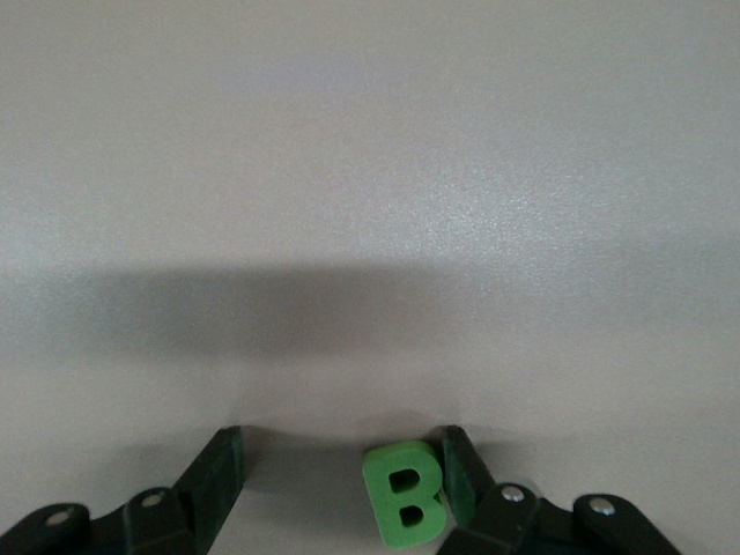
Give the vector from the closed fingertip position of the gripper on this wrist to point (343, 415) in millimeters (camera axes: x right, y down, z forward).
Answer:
(1, -14, -15)

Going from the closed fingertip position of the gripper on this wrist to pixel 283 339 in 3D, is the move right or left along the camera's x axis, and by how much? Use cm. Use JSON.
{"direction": "left", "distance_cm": 1.8}

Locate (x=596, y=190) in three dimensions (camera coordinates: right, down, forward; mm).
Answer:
(73, -29, 146)

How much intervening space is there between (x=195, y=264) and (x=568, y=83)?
0.136 metres

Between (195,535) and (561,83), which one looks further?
(561,83)

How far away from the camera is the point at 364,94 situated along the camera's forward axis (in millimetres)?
147

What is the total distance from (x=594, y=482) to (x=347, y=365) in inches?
3.58

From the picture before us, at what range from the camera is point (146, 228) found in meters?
0.149

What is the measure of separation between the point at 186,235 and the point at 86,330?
1.86 inches

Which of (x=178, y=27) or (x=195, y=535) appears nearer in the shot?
(x=195, y=535)

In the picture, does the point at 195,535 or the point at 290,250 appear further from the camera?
the point at 290,250

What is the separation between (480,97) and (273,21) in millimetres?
73

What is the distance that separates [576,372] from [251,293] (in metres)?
0.111

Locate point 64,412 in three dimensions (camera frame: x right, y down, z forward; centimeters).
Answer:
(-10.4, 4.5, 15.0)

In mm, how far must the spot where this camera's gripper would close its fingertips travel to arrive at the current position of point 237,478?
38

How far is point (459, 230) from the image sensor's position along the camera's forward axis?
0.481 feet

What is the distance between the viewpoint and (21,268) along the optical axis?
0.491 feet

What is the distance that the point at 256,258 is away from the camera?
0.486ft

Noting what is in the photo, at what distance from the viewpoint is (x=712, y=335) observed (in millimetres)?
146

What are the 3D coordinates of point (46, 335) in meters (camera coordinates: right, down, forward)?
(-0.110, 0.019, 0.150)

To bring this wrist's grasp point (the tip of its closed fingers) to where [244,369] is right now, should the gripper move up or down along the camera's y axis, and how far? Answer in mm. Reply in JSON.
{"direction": "up", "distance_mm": 30}

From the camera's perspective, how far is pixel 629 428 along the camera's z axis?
14.7cm

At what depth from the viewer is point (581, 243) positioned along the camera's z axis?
14.6 centimetres

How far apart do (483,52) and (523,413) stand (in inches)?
4.70

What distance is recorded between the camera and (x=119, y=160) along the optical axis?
0.148m
